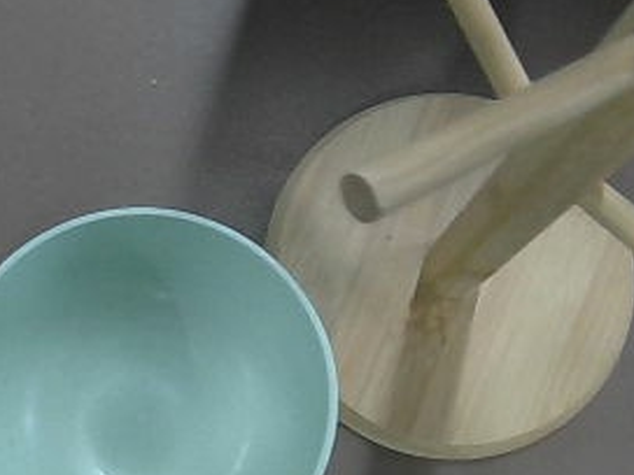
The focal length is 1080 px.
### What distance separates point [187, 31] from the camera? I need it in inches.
Depth: 18.1in.

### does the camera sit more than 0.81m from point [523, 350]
No.

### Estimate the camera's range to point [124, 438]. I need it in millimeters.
Depth: 400mm.

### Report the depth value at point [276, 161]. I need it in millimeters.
Close to 449mm.

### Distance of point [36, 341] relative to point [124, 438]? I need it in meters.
~0.051m

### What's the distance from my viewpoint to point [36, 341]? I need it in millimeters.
386mm, roughly.

